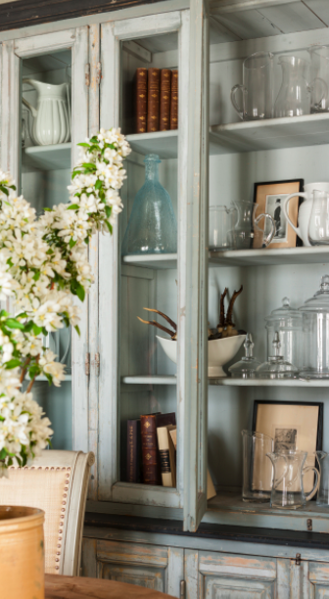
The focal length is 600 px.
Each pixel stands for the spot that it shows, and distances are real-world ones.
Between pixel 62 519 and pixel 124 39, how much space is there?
5.02ft

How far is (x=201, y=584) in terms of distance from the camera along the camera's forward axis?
178cm

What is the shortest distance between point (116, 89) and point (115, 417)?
3.62 feet

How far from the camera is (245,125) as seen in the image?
1.93 metres

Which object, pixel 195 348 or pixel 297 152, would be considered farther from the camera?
pixel 297 152

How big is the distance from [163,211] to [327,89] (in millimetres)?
660

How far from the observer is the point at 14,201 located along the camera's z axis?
0.72 m

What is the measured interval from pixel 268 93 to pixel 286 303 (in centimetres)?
72

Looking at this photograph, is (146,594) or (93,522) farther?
(93,522)

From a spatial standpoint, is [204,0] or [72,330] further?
[72,330]

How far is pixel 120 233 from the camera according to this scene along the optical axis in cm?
200

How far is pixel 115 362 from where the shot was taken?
6.51 ft

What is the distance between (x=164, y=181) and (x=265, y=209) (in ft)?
1.38

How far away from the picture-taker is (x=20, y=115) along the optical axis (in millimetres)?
2178

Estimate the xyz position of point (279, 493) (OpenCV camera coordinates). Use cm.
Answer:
(35, 60, 183)

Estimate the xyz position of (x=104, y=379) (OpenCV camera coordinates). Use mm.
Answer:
(-201, 267, 1994)

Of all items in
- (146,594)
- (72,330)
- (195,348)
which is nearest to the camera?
(146,594)

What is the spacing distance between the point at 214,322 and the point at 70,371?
57 centimetres

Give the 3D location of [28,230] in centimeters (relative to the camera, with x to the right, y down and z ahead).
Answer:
(-16, -8, 72)

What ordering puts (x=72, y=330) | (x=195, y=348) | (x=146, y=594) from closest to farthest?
(x=146, y=594)
(x=195, y=348)
(x=72, y=330)

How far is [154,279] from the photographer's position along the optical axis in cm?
195

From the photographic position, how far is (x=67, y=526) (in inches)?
59.2

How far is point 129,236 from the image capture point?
2.00 meters
